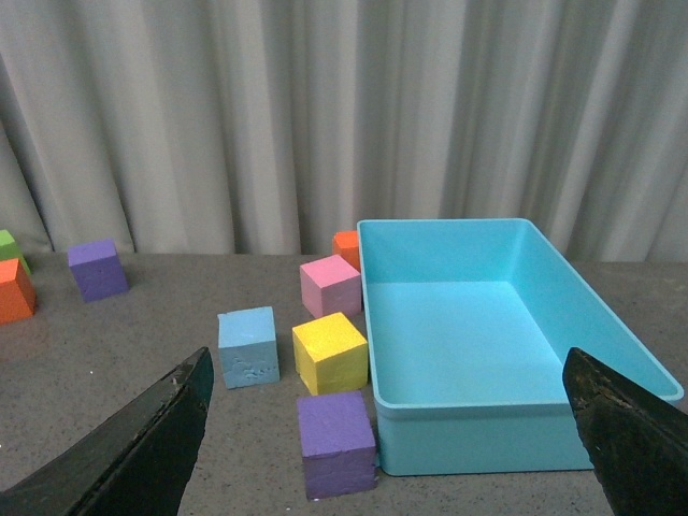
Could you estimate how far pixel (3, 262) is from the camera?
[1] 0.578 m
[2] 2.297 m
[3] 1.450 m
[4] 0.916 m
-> 1
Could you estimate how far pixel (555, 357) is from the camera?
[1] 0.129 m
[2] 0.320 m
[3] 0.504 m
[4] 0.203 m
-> 3
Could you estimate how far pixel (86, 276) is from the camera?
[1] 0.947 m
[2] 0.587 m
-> 2
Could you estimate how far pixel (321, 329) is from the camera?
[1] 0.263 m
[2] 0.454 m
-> 2
